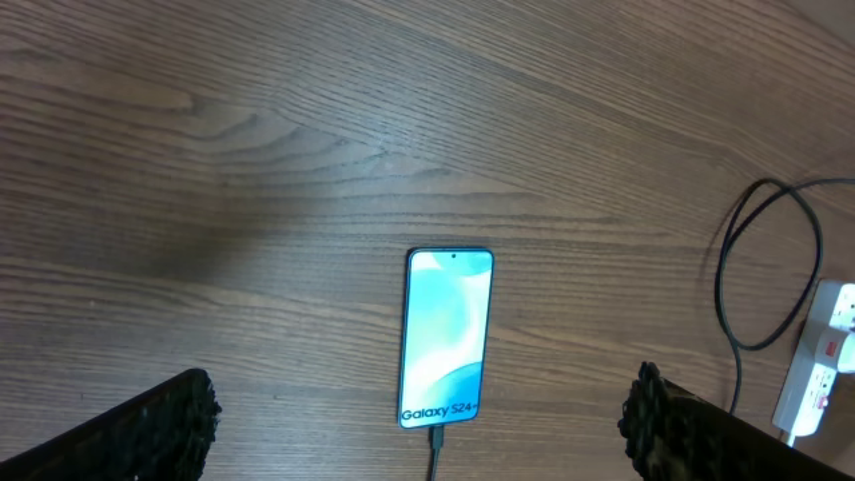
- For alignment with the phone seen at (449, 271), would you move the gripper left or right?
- Right.
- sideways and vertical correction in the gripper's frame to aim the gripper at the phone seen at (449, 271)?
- Right by 1.7 centimetres, down by 10.7 centimetres.
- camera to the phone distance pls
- 35.6 centimetres.
